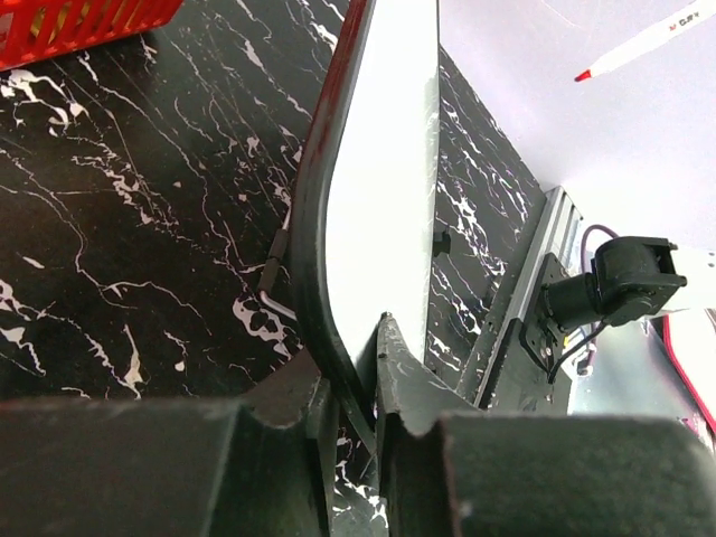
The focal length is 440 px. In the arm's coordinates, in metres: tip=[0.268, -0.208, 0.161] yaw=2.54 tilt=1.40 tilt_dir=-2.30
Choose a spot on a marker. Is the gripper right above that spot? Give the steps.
Marker: at (643, 46)
Going straight down, the gripper lands at: (195, 401)
Error right in the picture ≈ 0.102 m
Error up in the picture ≈ 0.141 m
Picture right, in the arm's axes = (cos(yaw), sin(yaw)) = (cos(2.54), sin(2.54)) = (-0.824, 0.566)
Picture up, in the arm's axes = (-sin(yaw), cos(yaw)) = (-0.566, -0.824)
Move = error right · picture right + error up · picture up = 0.102 · (-0.824, 0.566) + 0.141 · (-0.566, -0.824) = (-0.164, -0.058) m
New position = tip + move = (0.268, -0.208) + (-0.164, -0.058) = (0.104, -0.266) m
Distance to move = √((-0.164)² + (-0.058)²) = 0.174 m
Lined up (within 0.02 m)? 0.174 ≥ 0.02, so no
